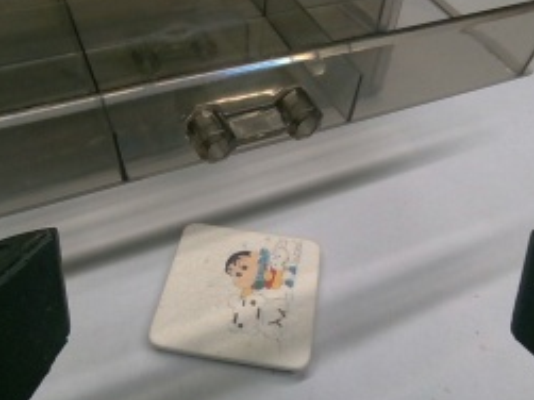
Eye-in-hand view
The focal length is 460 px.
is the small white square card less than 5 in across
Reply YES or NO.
YES

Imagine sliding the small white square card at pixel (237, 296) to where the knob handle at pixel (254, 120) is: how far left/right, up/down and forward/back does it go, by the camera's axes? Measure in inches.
0.3 in right, then 2.1 in up, then 2.1 in back

